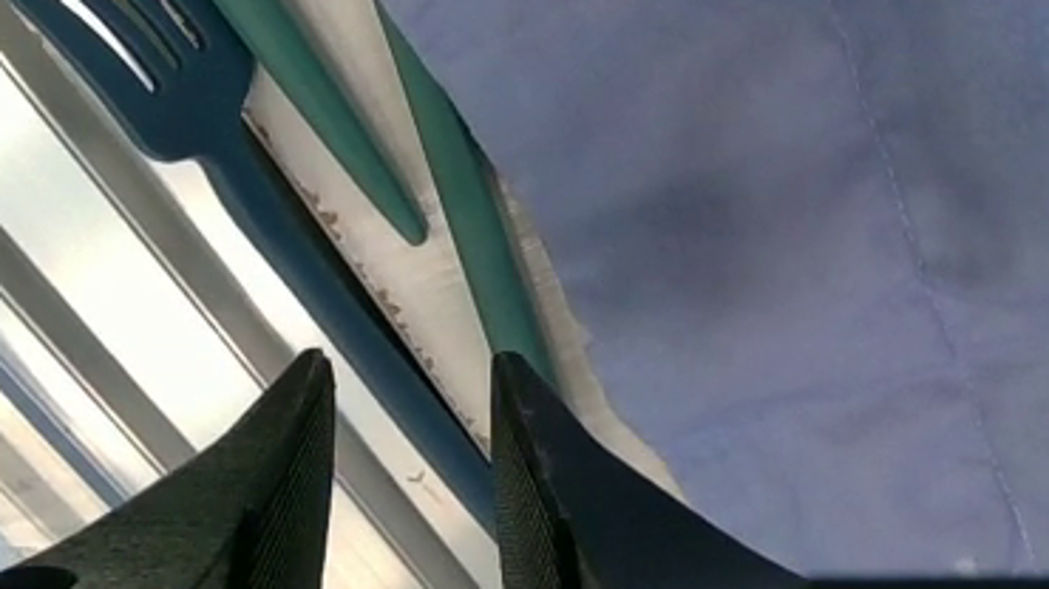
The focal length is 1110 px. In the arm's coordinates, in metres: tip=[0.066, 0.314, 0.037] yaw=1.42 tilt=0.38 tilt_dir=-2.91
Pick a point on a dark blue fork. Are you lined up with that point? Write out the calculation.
Dark blue fork: pixel (180, 83)
Going straight down, the gripper lands at: (434, 272)
Offset right in the image ≈ -0.033 m
Offset up in the image ≈ 0.033 m
Image right, in the arm's axes = (cos(yaw), sin(yaw)) = (cos(1.42), sin(1.42)) = (0.150, 0.989)
Image up, in the arm's axes = (-sin(yaw), cos(yaw)) = (-0.989, 0.150)
Move = offset right · image right + offset up · image up = -0.033 · (0.150, 0.989) + 0.033 · (-0.989, 0.150) = (-0.038, -0.028) m
New position = tip + move = (0.066, 0.314) + (-0.038, -0.028) = (0.028, 0.286) m
Distance to move = √((-0.038)² + (-0.028)²) = 0.047 m
Lined up (within 0.02 m)? 0.047 ≥ 0.02, so no
